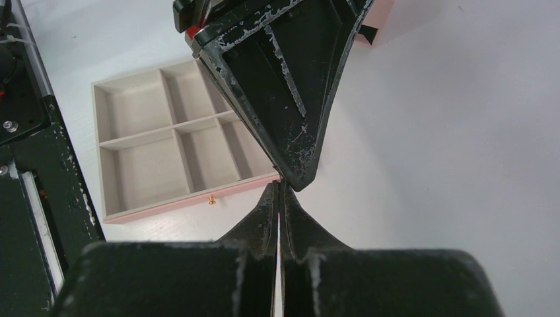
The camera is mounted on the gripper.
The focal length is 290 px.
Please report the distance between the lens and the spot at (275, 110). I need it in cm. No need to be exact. 13 cm
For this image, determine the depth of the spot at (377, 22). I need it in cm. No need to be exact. 32 cm
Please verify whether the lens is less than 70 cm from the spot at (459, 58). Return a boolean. True
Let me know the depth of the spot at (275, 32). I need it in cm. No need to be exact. 12 cm
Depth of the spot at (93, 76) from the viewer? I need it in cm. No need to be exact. 36 cm
